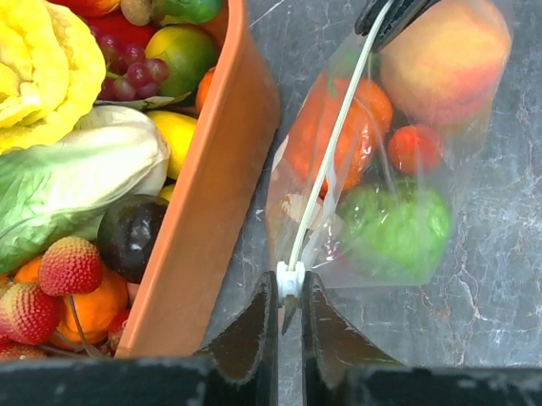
(1) In the direction the gripper is pointing, how far off is the green fruit @ (179, 45)? In inches, please.
Solution: Looks like 10.4 inches.
(2) Left or right: which way must the jaws travel to line up with the green fruit @ (179, 45)?
Solution: I'm going with left.
